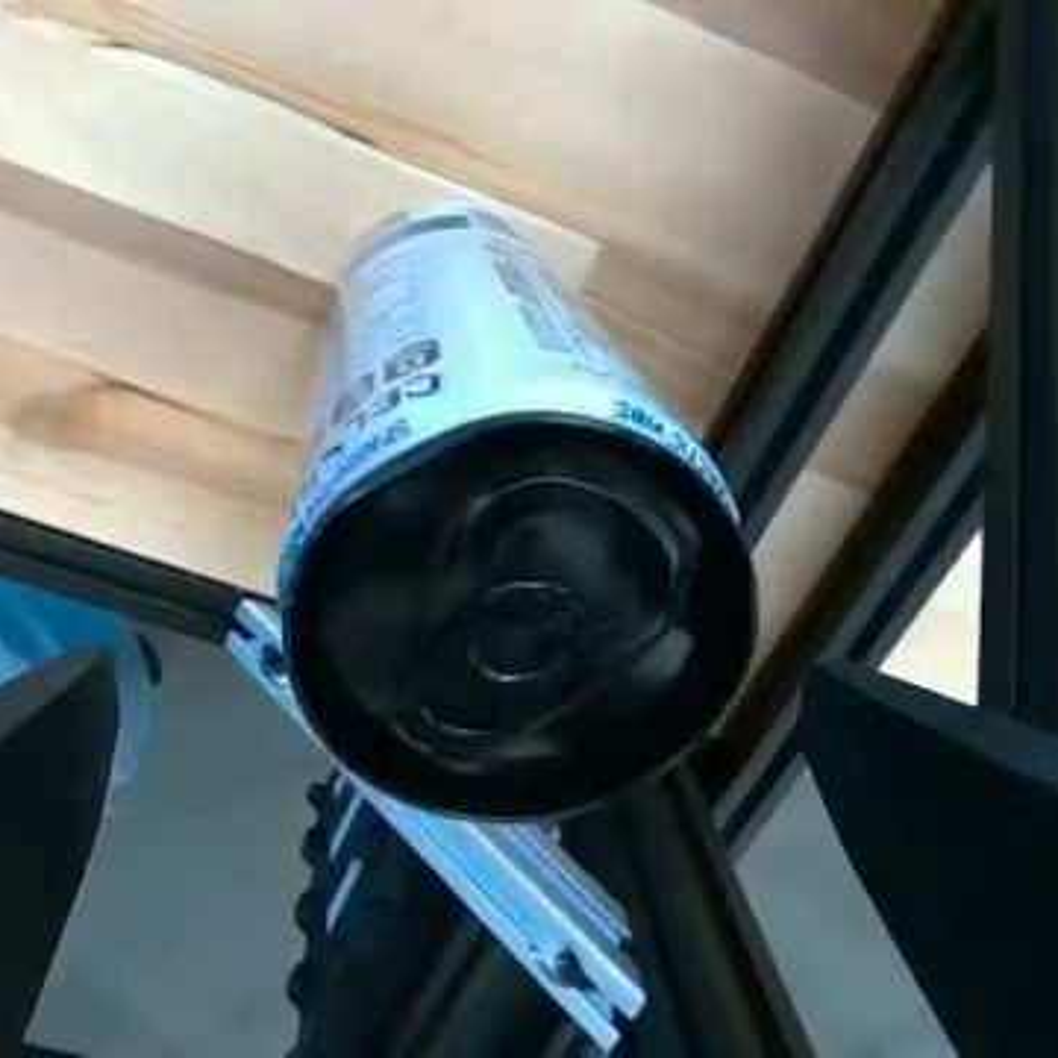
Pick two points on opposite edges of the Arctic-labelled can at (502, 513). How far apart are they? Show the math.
Real size: about 5.6 cm
Edge pixels: (298, 691), (648, 387)
Size in pixels = sqrt((648 - 298)^2 + (691 - 387)^2) = 464 px
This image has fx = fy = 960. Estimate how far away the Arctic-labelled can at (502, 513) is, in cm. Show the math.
Depth = focal length * real size / size in pixels = 960 * 5.6 / 464 = 11.6 cm
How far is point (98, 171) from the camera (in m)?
0.237
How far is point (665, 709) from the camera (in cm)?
12.2
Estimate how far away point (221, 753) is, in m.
1.077
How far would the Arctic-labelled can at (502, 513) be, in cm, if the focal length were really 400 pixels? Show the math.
Depth = focal length * real size / size in pixels = 400 * 5.6 / 464 = 4.8 cm
